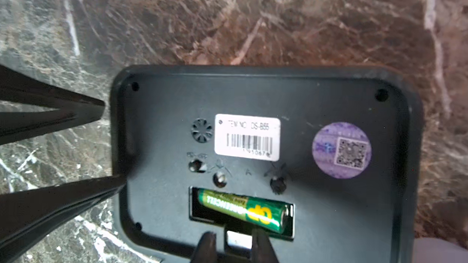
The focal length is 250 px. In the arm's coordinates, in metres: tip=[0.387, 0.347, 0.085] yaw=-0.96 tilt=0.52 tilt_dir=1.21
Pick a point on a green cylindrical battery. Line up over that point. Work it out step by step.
Green cylindrical battery: at (263, 211)
Going straight down, the gripper lands at: (247, 215)
Gap right in the picture ~ 0.008 m
Gap up in the picture ~ 0.002 m
Picture right, in the arm's axes = (cos(yaw), sin(yaw)) = (cos(-0.96), sin(-0.96)) = (0.574, -0.819)
Picture up, in the arm's axes = (-sin(yaw), cos(yaw)) = (0.819, 0.574)
Move = gap right * picture right + gap up * picture up = 0.008 * (0.574, -0.819) + 0.002 * (0.819, 0.574) = (0.006, -0.005) m
Target = tip + move = (0.387, 0.347) + (0.006, -0.005) = (0.393, 0.342) m
Distance to move = sqrt(0.006**2 + (-0.005)**2) = 0.008 m
Lined up before moving (within 0.02 m)? 0.008 < 0.02, so yes
